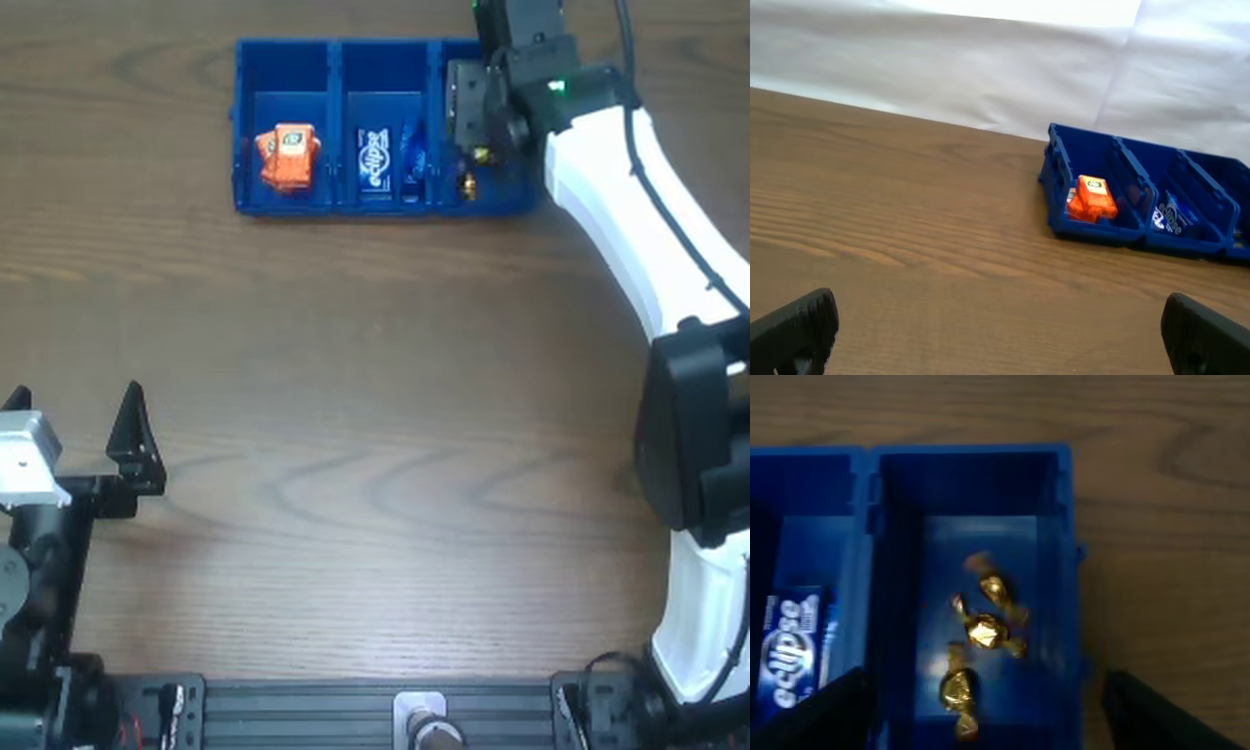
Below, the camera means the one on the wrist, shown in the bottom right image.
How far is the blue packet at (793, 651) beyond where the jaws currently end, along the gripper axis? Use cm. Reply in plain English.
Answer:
The fingertips would draw level with the blue packet at (793, 651) after a forward move of 8.4cm.
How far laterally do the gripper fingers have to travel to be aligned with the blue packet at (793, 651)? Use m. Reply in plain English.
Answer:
The arm's lateral step to align the jaws with the blue packet at (793, 651) is 0.125m to the left.
